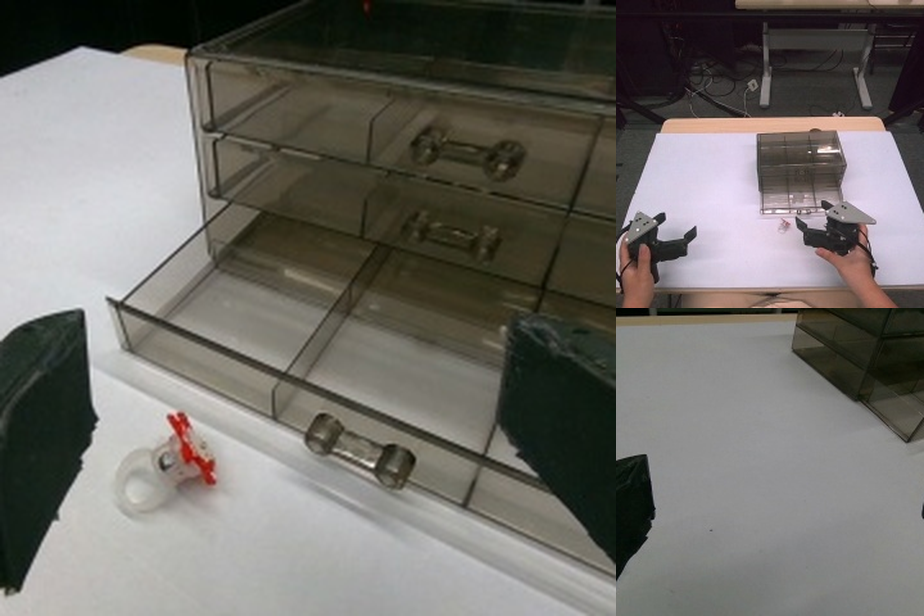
<question>Compare the depth of the spot at (540,432) and the spot at (543,491). Which is farther?</question>
<answer>The spot at (543,491)</answer>
<question>What is the distance between the spot at (543,491) and the spot at (432,124), measured point to point (centimetres)? No need to be exact.</question>
<answer>12 centimetres</answer>
<question>Find the depth of the spot at (98,316). (in centimetres) No need to be exact.</question>
<answer>26 centimetres</answer>
<question>Please estimate how far the spot at (98,316) lies from the spot at (540,432). (in centimetres) No need to be exact.</question>
<answer>21 centimetres</answer>
<question>Depth to the spot at (172,496), please. (in centimetres) No need to be exact.</question>
<answer>19 centimetres</answer>
<question>From the camera's point of view, which is nearer: the spot at (129,358) or the spot at (11,104)?</question>
<answer>The spot at (129,358)</answer>
